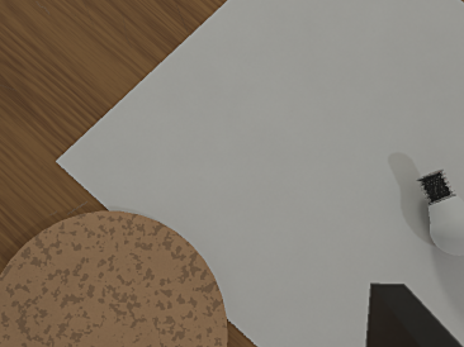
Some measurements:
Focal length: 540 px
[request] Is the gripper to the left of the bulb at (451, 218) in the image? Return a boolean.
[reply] true
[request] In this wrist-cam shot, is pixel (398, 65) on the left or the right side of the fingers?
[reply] right
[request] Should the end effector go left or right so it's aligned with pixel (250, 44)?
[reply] right
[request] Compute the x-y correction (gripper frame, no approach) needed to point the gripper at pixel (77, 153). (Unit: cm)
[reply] 3.9 cm left; 0.9 cm up
